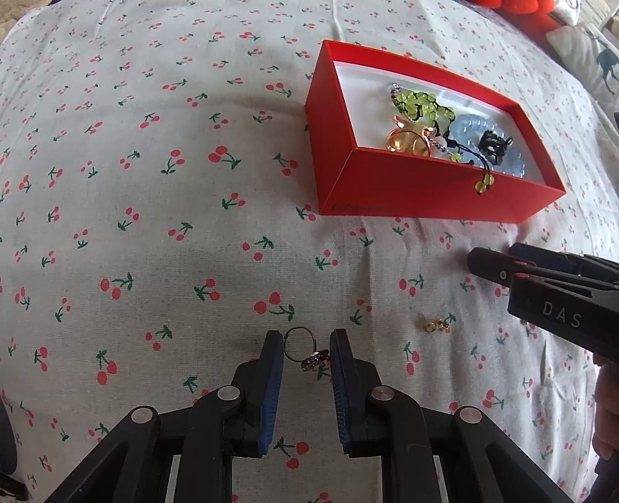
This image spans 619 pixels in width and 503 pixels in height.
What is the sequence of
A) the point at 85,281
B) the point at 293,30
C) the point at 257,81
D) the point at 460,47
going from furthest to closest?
the point at 460,47
the point at 293,30
the point at 257,81
the point at 85,281

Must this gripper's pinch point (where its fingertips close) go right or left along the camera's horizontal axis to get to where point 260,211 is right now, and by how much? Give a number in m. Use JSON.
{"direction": "left", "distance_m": 0.025}

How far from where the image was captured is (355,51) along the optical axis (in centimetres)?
14.1

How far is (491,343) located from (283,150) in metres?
0.18

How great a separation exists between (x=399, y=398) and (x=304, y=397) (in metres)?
0.06

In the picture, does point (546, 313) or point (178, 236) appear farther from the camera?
point (178, 236)

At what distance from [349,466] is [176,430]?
8.8 cm

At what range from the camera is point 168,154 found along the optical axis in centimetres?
14.5

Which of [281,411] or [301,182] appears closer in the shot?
[281,411]

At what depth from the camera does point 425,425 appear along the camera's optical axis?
63 millimetres

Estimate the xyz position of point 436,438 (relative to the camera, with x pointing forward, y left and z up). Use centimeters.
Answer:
(6.3, -3.5, -5.0)

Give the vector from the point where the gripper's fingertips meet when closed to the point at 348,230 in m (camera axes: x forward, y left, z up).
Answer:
(0.024, -0.021, 0.051)

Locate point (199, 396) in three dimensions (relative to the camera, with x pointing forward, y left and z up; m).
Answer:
(0.114, 0.051, -0.062)

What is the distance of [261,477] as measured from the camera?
0.10m

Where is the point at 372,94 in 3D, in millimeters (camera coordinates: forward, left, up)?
(149, -38, 100)

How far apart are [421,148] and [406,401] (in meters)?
0.12

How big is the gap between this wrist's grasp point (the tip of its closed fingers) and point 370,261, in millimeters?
52

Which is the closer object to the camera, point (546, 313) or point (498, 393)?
point (546, 313)

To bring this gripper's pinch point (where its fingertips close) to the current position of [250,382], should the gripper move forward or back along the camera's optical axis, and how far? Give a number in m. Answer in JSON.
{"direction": "back", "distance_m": 0.048}

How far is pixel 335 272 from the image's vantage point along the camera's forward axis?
14.5 cm

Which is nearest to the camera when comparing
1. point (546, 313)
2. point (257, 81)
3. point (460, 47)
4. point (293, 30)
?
point (546, 313)

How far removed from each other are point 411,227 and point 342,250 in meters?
0.05

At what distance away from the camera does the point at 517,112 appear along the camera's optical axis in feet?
0.57

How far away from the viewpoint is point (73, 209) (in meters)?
0.12

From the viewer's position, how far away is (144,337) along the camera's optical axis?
11.6cm

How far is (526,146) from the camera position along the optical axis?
0.17m

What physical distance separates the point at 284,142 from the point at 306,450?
0.17m
